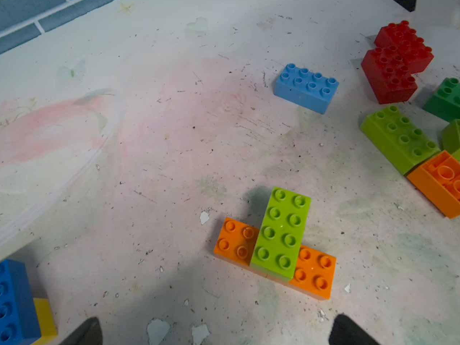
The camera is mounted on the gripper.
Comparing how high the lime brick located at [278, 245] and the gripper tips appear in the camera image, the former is higher.
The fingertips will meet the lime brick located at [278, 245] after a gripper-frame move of 4.6 cm right, 3.4 cm down and 8.0 cm forward.
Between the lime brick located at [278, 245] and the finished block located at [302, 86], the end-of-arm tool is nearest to the lime brick.
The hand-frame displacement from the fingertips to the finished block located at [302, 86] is 9.6 cm right, 5.3 cm up and 22.2 cm forward.
